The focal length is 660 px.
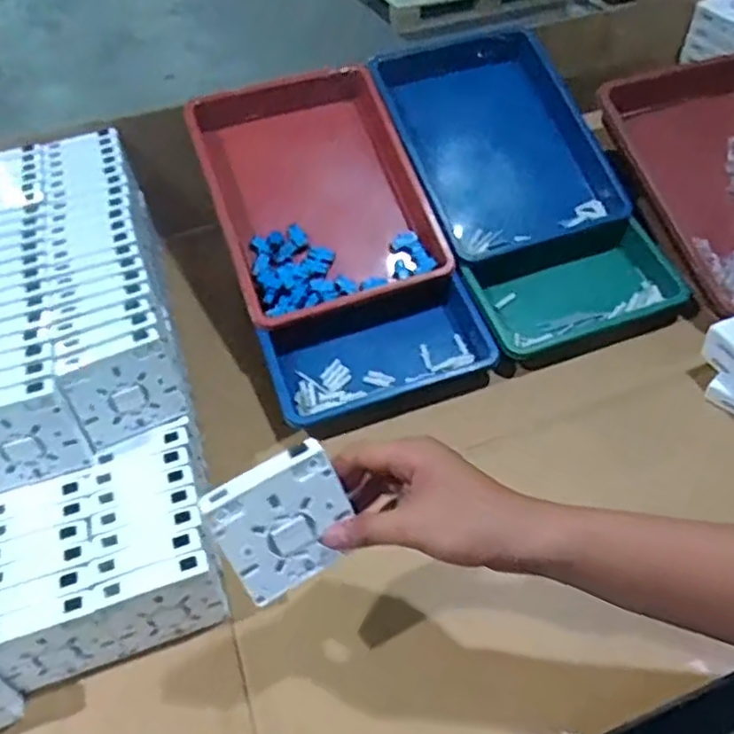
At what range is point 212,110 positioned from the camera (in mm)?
788

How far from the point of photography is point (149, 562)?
1.664 feet

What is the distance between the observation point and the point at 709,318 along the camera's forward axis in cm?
76.7

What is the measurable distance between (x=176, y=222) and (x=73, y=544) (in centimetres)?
48.9

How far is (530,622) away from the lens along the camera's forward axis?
0.546 meters

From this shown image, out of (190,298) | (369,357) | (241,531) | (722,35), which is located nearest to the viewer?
(241,531)

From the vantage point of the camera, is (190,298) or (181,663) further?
(190,298)

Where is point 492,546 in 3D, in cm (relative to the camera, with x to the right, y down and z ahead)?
(7.6, 10.9, 39.8)

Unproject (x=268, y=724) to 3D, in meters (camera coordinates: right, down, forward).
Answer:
(-0.076, 0.273, 0.501)

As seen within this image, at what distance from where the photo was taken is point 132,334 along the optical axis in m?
0.553

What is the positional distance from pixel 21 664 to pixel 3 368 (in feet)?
0.754

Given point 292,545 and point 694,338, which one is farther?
point 694,338

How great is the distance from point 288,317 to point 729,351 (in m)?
0.459

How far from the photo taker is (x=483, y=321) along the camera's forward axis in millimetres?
729

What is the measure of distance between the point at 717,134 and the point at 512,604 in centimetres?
75.3

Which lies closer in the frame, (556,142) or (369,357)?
(369,357)

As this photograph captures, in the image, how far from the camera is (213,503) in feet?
1.358

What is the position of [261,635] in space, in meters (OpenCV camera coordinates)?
(-0.088, 0.223, 0.546)

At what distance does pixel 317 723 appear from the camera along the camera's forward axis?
50.0 cm

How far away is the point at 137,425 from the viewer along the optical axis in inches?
23.01

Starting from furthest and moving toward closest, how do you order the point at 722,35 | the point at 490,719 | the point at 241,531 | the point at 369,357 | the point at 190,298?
the point at 722,35 → the point at 190,298 → the point at 369,357 → the point at 490,719 → the point at 241,531

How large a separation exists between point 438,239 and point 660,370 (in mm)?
289

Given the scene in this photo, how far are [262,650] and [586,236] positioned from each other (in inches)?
22.79
